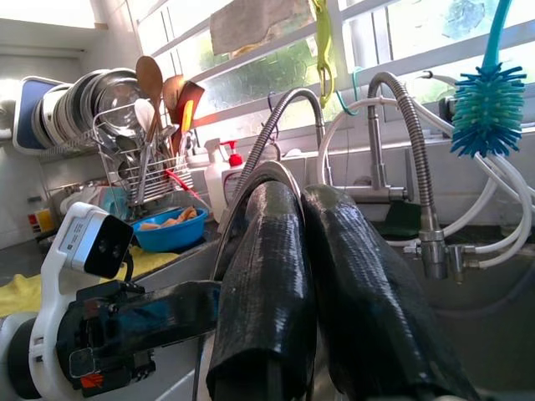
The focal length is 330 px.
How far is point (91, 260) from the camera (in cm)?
20.9
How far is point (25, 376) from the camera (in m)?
0.185
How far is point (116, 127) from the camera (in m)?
0.812
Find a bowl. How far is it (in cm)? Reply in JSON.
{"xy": [179, 236], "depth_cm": 66.2}
